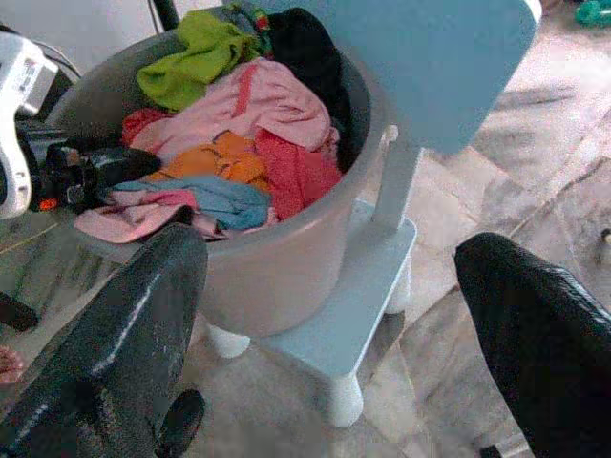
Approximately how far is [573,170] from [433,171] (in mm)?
372

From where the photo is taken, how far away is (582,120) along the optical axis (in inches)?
45.05

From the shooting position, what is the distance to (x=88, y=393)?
0.055 m

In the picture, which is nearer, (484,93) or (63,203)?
(63,203)

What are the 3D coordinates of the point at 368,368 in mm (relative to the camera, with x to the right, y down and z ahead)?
(126, 301, 801)

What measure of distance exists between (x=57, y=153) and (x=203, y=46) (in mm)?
205

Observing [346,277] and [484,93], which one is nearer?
[484,93]

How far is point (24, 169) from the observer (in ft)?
0.835

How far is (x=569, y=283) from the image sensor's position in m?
0.069

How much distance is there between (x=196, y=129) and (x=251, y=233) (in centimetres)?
13.9

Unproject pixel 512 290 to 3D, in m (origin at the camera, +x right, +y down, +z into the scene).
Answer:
(0.042, 0.014, 0.078)

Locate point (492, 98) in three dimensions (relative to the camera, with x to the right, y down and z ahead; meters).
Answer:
(0.195, -0.132, 0.407)

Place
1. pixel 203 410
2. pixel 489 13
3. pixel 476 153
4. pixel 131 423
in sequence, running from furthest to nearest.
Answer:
pixel 476 153 > pixel 203 410 > pixel 489 13 > pixel 131 423

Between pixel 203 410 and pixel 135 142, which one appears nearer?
pixel 135 142

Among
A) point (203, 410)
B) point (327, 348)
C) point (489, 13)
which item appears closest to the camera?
point (489, 13)

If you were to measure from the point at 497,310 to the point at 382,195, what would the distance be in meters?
0.542

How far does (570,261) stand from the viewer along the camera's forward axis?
907 millimetres

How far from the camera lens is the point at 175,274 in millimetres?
80

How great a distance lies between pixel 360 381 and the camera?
2.579 feet

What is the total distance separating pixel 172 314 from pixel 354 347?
0.501 m

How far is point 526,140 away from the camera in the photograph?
43.97 inches

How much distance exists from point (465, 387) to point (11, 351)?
98.5cm

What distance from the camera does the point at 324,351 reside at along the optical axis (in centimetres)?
54.4
